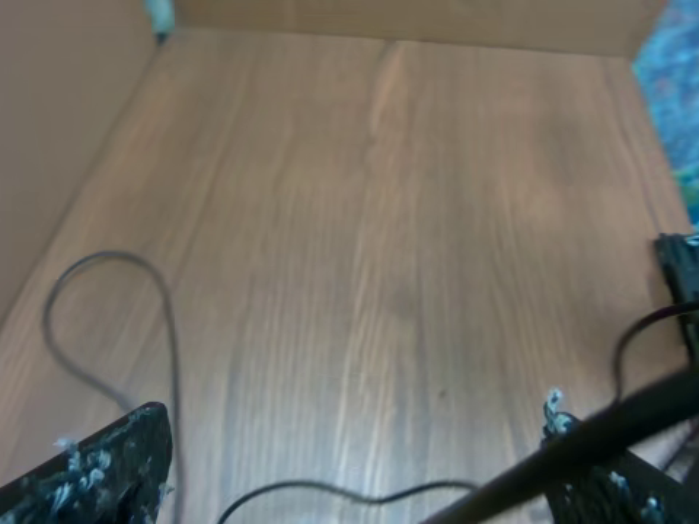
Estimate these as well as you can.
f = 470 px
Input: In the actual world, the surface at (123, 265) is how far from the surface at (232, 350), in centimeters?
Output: 17.9 cm
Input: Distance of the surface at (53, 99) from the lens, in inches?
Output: Estimated at 22.7 in.
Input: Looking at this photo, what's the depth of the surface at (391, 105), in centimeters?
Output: Around 72.8 cm.
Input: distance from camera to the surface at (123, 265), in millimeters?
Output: Roughly 566 mm.
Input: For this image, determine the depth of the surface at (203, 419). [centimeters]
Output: Looks like 46.5 cm.
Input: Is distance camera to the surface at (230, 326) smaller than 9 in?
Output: No
